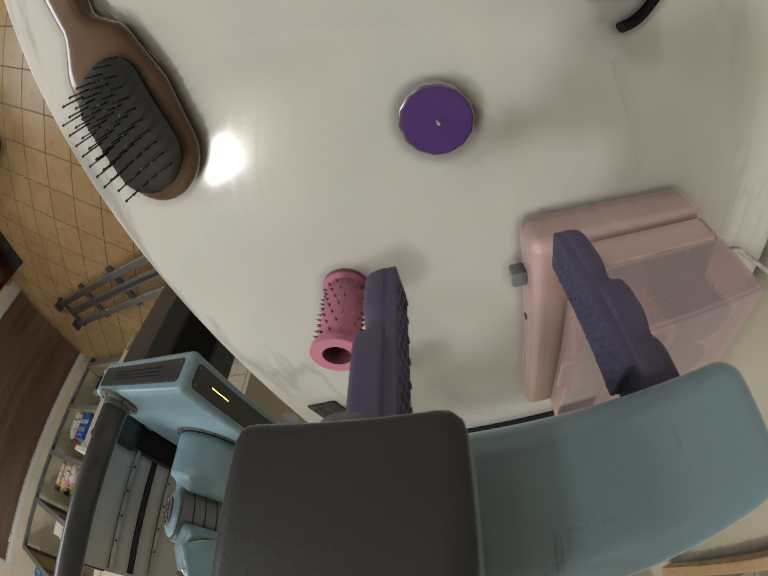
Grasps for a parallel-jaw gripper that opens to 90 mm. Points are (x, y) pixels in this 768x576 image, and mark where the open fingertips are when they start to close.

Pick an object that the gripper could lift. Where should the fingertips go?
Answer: [[382, 139], [485, 92]]

